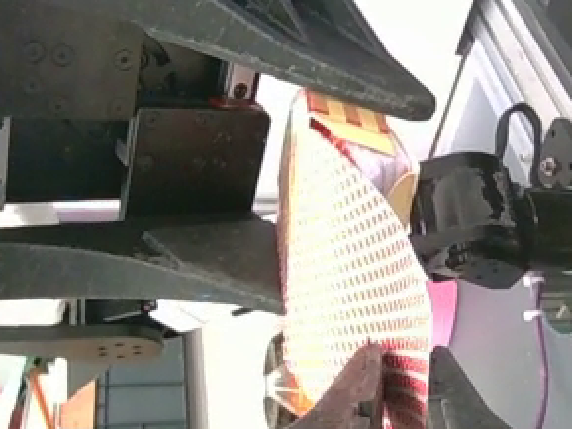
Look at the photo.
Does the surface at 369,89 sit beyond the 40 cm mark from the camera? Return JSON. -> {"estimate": false}
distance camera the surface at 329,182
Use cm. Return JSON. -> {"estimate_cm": 18.1}
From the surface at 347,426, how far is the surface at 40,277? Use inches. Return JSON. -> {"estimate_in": 6.7}
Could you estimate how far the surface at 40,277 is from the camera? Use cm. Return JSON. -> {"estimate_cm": 24.9}
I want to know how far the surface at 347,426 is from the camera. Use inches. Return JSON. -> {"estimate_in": 3.9}
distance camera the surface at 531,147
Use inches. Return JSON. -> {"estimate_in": 25.8}
